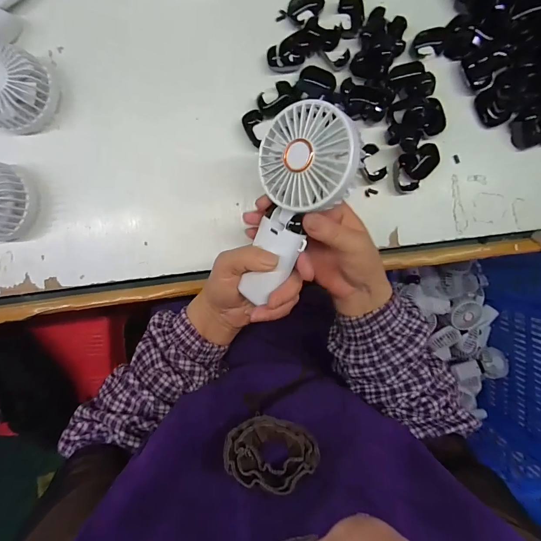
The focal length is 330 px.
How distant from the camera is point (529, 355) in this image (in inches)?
40.14

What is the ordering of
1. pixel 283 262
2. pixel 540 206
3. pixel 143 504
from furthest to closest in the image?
pixel 540 206 > pixel 283 262 > pixel 143 504

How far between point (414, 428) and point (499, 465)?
1.103 m

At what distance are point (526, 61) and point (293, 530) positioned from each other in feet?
1.618

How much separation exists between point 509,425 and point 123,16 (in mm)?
1433

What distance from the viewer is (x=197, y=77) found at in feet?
1.201

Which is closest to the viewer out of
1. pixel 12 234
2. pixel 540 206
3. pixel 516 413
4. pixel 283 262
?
pixel 283 262

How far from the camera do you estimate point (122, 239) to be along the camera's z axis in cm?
37.9

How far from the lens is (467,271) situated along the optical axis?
0.957 metres

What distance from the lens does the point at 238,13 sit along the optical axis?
360mm

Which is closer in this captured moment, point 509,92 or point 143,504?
point 143,504

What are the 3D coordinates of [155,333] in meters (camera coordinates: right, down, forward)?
(-0.116, 0.061, 0.332)

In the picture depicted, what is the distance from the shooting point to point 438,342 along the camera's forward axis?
3.209 ft

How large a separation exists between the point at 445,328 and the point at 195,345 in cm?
84.9

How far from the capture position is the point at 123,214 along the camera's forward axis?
0.376 metres

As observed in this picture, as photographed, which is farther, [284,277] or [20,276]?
[20,276]

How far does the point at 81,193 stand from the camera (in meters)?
0.371

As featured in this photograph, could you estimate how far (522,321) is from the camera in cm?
106.4

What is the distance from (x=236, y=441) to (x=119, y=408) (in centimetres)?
14.5

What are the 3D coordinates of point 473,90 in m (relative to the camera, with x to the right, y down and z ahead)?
(0.236, -0.212, 0.371)

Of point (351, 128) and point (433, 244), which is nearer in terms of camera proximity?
point (351, 128)

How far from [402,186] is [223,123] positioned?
22.1 cm

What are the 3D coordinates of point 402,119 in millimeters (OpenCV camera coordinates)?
(148, -172, 358)
